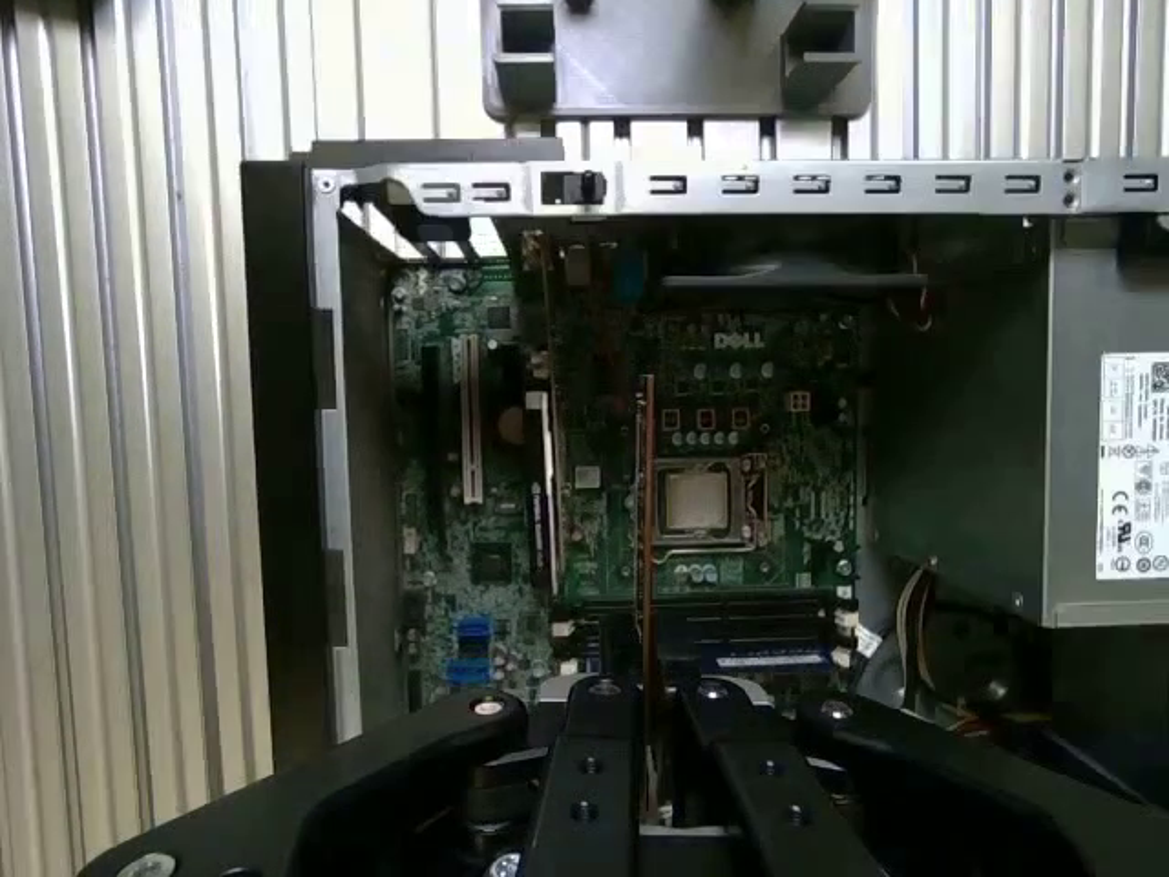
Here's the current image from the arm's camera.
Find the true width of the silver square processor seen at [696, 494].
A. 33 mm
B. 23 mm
A
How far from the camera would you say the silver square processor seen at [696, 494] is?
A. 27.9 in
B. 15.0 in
B
